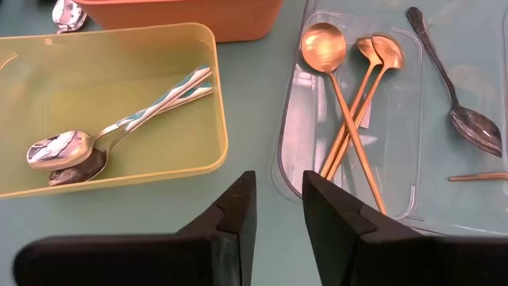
Q: How far is the shimmering handle located at column 194, row 79 displaced sideways from the gripper fingers, in centimeters? Count right as positive.
A: -6.7
Q: How far is the yellow-green tray located at column 82, row 78 displaced sideways from the gripper fingers, in centimeters? Positive means right.
A: -17.9
Q: How far is the dark black metal spoon located at column 473, row 125 displaced sideways from the gripper fingers, in centimeters? Count right as positive.
A: 22.1
Q: From the tips of the fingers, how far forward along the approach axis is the shimmering handle located at column 194, row 79, in centimeters?
A: 15.7
Q: What forward distance along the tool axis separates the fingertips from the dark black metal spoon located at column 473, row 125, in centimeters?
A: 16.2
Q: Is the yellow-green tray located at column 82, row 78 still farther away than 30 cm along the line the tool tip is pointing?
A: Nope.
